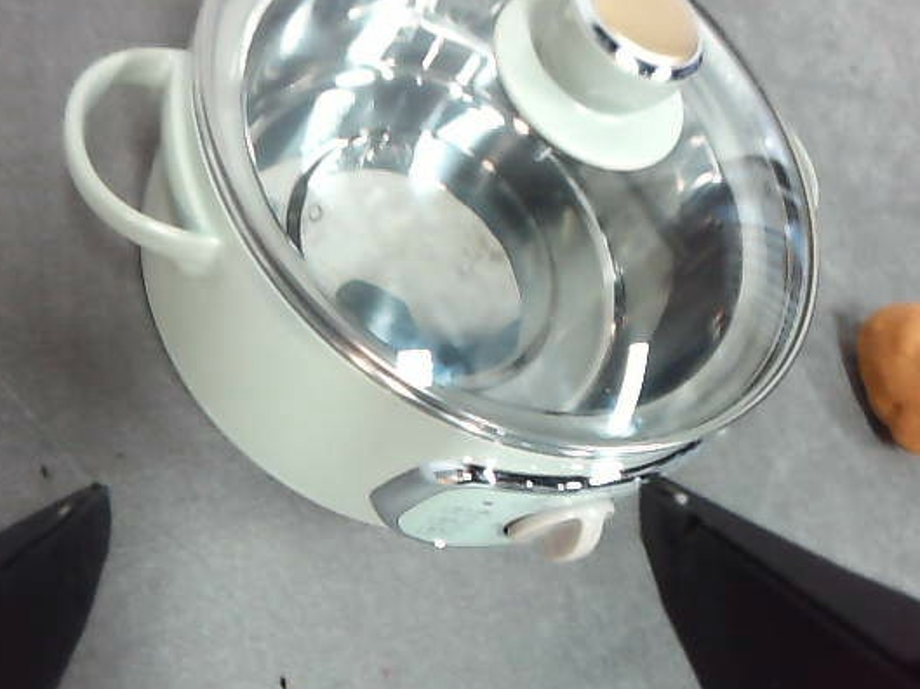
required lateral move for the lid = right
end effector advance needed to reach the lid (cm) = 27.8
